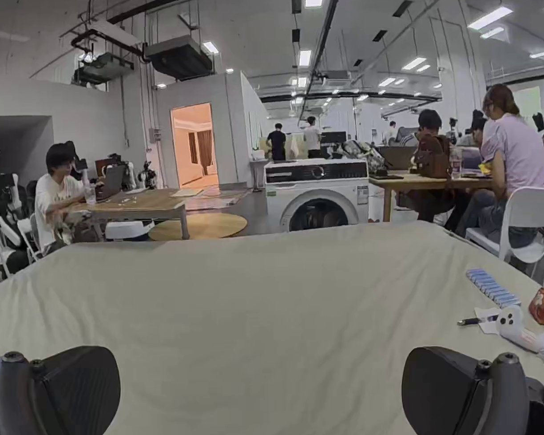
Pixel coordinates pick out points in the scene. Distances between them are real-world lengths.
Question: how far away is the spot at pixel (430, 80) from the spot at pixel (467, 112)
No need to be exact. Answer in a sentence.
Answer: The distance is about 2.8 m.

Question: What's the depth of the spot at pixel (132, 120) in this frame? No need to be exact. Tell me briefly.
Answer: Around 5.3 m.

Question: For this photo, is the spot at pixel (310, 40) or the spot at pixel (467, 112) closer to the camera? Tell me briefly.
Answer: The spot at pixel (467, 112), by the look of it.

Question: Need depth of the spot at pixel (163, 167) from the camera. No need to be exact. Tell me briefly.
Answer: Depth: 6.1 m.

